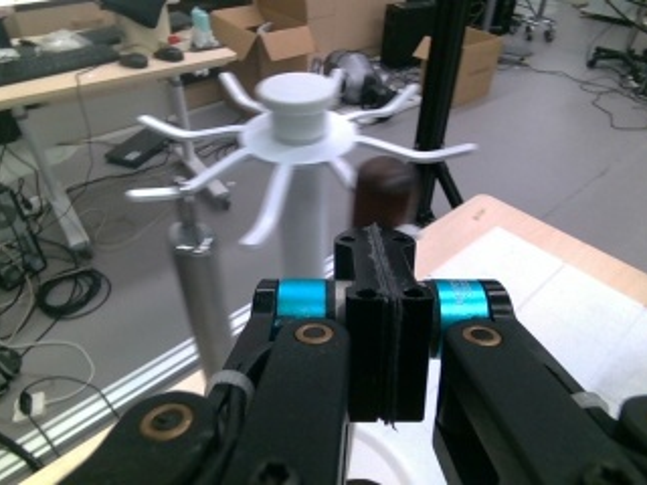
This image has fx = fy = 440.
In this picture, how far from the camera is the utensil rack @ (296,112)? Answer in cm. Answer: 13.4 centimeters.
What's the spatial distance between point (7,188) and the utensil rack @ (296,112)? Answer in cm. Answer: 159.6 centimeters.
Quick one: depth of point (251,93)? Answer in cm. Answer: 234.2 centimeters.
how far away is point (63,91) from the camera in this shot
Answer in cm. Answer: 125.2 centimeters.
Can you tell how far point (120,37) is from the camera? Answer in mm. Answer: 1506 millimeters.
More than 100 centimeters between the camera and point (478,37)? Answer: Yes.
